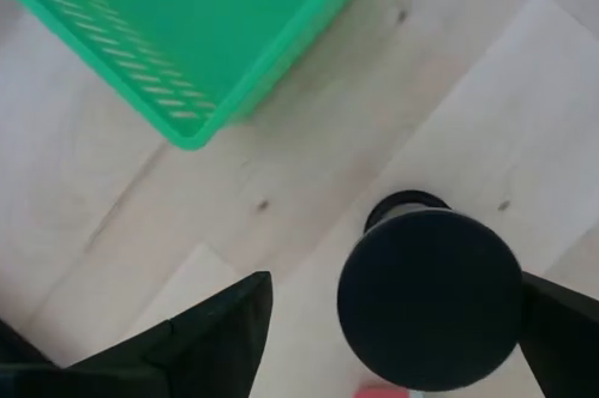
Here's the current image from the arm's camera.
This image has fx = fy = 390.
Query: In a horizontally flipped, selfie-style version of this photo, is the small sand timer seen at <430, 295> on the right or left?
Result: left
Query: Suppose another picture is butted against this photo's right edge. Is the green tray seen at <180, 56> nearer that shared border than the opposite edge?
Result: no
